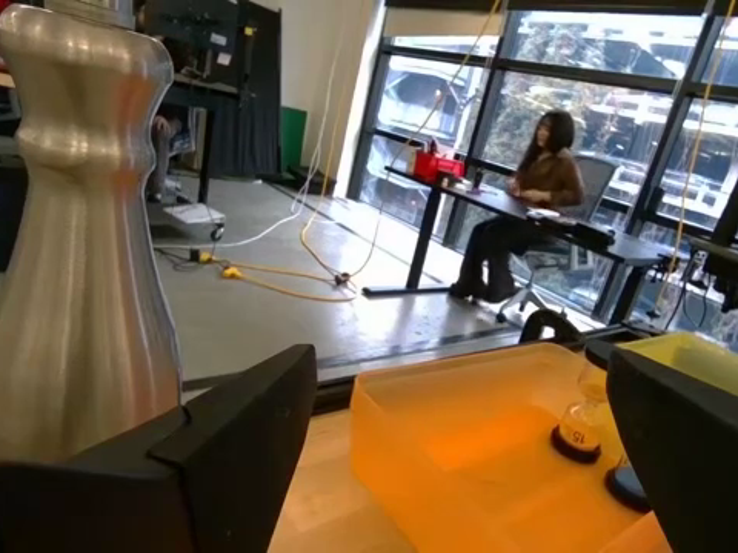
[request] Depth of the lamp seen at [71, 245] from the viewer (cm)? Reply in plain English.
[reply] It's about 14.5 centimetres away.
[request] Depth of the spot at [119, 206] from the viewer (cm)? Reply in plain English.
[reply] It's about 14.8 centimetres away.
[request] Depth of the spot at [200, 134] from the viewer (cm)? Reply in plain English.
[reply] It's about 356.2 centimetres away.
